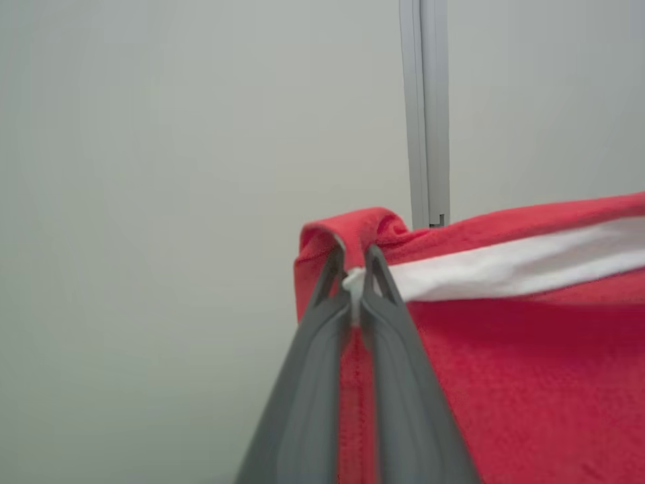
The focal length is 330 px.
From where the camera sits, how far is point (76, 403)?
1.544 ft

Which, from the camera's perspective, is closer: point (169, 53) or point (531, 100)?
point (169, 53)

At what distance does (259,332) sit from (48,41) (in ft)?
1.315

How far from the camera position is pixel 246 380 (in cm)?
50.1

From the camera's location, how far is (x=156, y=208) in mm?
407

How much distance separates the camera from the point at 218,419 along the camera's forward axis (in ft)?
1.690

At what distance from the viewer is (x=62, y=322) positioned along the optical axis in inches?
17.03

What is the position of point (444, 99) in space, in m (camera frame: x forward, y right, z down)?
(0.422, 0.163, -0.191)

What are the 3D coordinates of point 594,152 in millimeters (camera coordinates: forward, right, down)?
(483, 446, -147)

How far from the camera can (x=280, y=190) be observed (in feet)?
1.385

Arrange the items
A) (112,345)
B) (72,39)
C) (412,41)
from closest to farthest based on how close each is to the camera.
1. (72,39)
2. (412,41)
3. (112,345)

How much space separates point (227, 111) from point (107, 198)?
16.8cm

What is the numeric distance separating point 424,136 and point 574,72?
0.847 feet

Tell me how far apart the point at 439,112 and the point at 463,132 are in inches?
1.88

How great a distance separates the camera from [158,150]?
1.273 ft

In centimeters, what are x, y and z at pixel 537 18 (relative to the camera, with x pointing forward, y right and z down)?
(40.2, 29.2, -30.6)

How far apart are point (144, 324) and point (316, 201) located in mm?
271

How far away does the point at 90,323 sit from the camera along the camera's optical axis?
0.438m

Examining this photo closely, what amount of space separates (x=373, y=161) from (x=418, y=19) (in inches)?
7.13

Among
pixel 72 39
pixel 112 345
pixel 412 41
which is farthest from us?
pixel 112 345

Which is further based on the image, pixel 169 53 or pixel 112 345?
pixel 112 345

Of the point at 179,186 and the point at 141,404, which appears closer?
the point at 179,186

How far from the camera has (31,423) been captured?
470 millimetres
